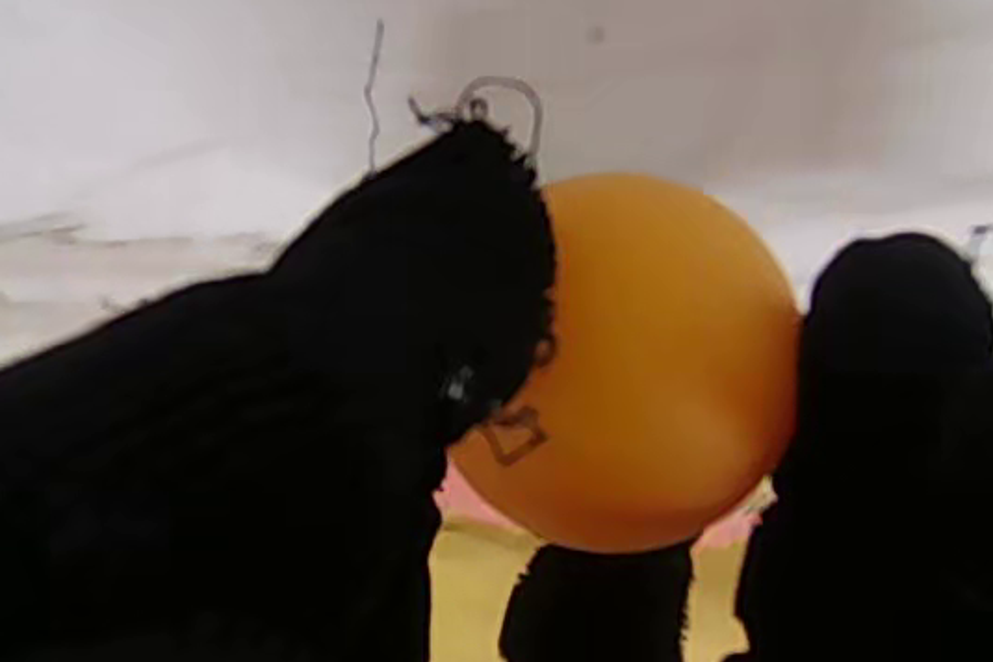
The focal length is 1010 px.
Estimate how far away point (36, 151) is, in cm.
20.7
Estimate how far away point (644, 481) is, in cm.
10.7
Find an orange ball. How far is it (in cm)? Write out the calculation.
Pixel: (635, 440)
Edge pixels: (584, 549), (707, 198)
Size in pixels = sqrt((707 - 584)**2 + (549 - 198)**2) = 372 px
True size ~ 4.1 cm
Depth = focal length * true size / size in pixels = 1010 * 4.1 / 372 = 11.1 cm
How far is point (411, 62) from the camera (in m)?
0.160
